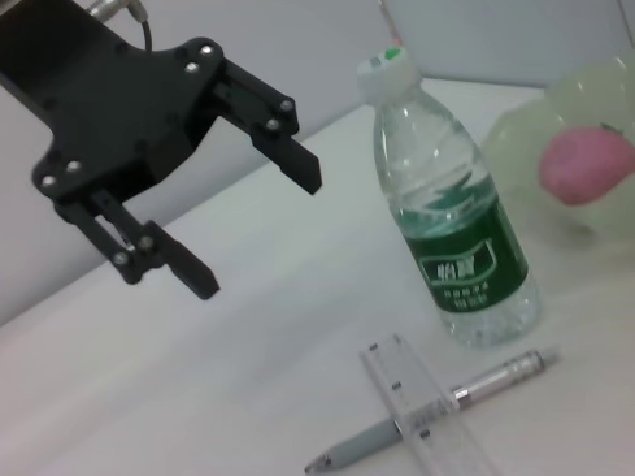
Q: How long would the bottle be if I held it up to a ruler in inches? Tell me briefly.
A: I'd put the bottle at 7.1 inches.
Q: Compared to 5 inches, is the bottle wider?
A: No
